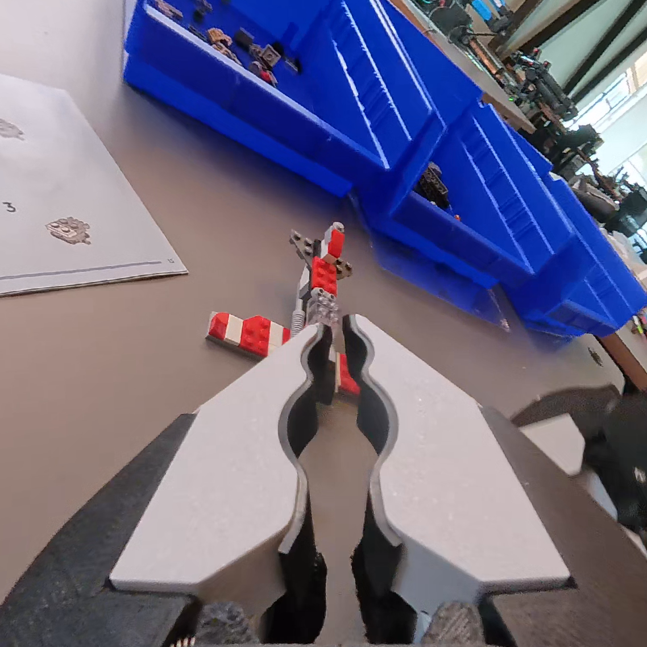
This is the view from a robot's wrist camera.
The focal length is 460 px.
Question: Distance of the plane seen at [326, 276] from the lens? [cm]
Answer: 28.1

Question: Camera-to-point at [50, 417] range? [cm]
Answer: 16.3

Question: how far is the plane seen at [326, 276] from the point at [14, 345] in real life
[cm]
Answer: 16.2

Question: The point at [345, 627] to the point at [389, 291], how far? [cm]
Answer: 25.6

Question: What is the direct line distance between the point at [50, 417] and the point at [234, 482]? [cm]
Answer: 11.8

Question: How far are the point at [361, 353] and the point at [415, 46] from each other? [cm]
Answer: 56.4

